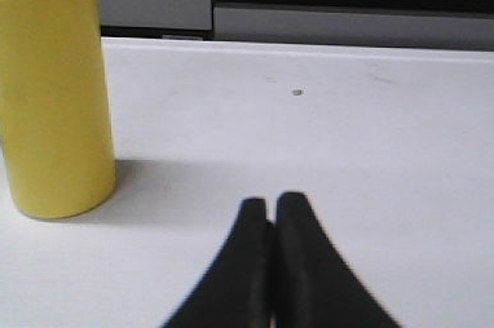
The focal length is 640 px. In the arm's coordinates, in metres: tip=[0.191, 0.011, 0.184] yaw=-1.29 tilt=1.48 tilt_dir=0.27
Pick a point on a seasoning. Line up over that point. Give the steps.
Seasoning: at (39, 52)
Spot straight below the gripper: below the image
Offset right in the image ≈ -0.122 m
Offset up in the image ≈ 0.203 m
Image right, in the arm's axes = (cos(yaw), sin(yaw)) = (cos(-1.29), sin(-1.29)) = (0.277, -0.961)
Image up, in the arm's axes = (-sin(yaw), cos(yaw)) = (0.961, 0.277)
Move = offset right · image right + offset up · image up = -0.122 · (0.277, -0.961) + 0.203 · (0.961, 0.277) = (0.161, 0.173) m
New position = tip + move = (0.191, 0.011) + (0.161, 0.173) = (0.352, 0.184) m
Distance to move = √(0.161² + 0.173²) = 0.236 m
Lined up to begin with (within 0.02 m)? 0.236 ≥ 0.02, so no
